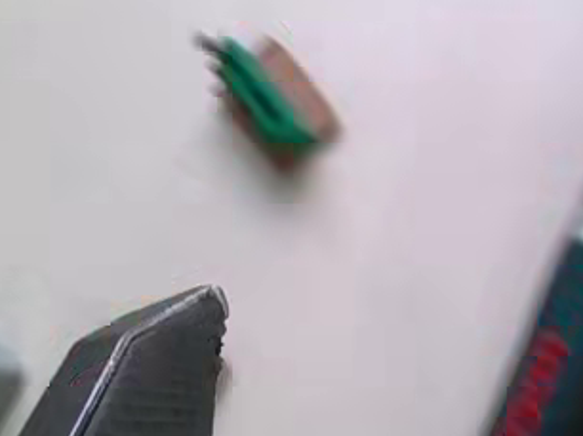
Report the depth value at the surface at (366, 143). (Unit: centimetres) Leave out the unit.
21.2

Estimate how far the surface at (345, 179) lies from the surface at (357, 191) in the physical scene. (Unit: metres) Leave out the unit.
0.005

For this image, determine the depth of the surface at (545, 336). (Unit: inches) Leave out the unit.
5.8

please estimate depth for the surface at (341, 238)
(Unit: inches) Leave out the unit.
8.1

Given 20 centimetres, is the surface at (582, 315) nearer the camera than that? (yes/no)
Yes.

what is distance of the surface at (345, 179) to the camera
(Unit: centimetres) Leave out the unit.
21.2

